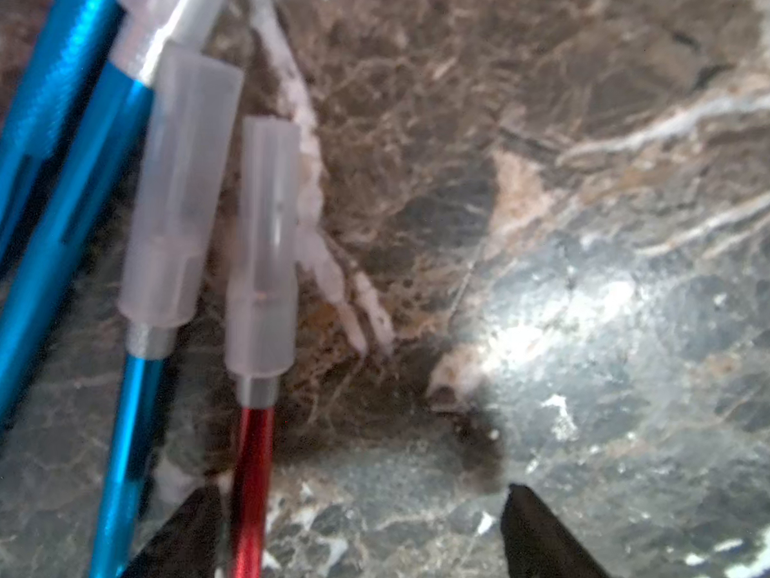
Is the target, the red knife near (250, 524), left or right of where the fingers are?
Left, as far as I can tell.
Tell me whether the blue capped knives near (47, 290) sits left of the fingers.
yep
